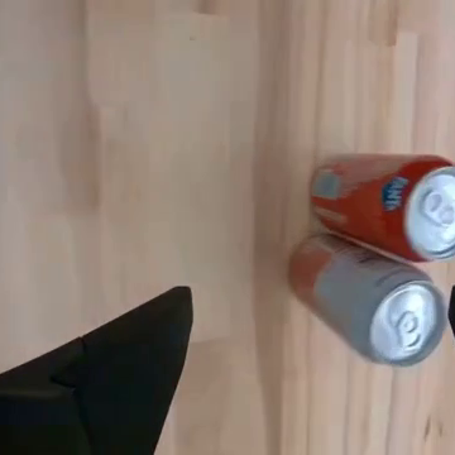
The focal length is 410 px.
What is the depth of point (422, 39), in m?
0.344
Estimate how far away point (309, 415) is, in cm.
37.2
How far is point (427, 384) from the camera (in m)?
0.417
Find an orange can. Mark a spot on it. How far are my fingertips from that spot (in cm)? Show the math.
Where the fingertips would meet: pixel (327, 300), depth ~ 10.9 cm
Orange can: pixel (398, 201), depth ~ 22.9 cm
Ahead = object depth - fingertip depth = 22.9 - 10.9 = 12.0 cm
Right of the fingertips ~ 5.2 cm
Down from the fingertips ~ -3.4 cm
Distance = sqrt(ahead**2 + right**2 + down**2) = sqrt(12.0**2 + 5.2**2 + (-3.4)**2) = 13.5 cm
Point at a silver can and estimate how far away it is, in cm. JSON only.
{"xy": [373, 296], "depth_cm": 23.6}
